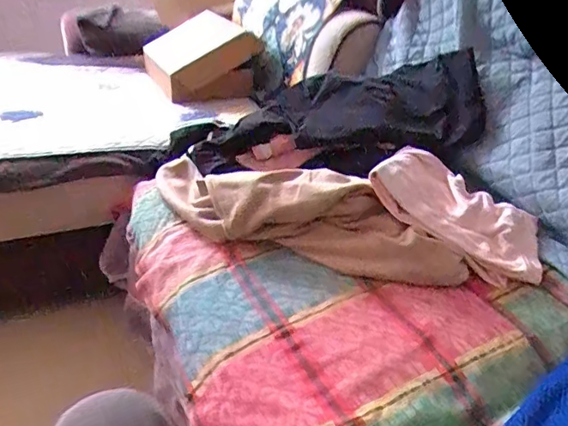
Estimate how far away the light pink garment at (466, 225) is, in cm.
81.4
